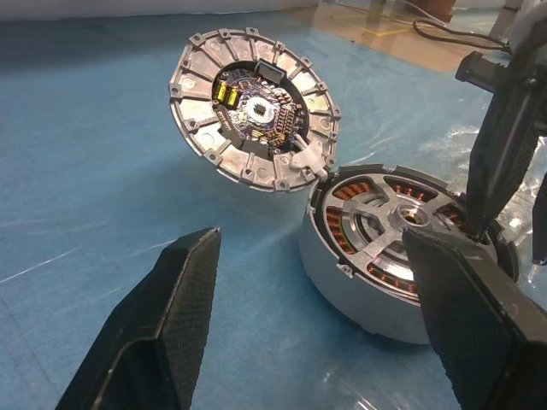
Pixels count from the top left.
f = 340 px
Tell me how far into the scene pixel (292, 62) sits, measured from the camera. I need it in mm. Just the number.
198
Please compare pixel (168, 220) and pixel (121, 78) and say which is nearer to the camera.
pixel (168, 220)
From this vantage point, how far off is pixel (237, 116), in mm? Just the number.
171
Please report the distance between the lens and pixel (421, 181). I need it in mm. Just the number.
190
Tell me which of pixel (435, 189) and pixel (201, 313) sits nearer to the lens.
pixel (201, 313)
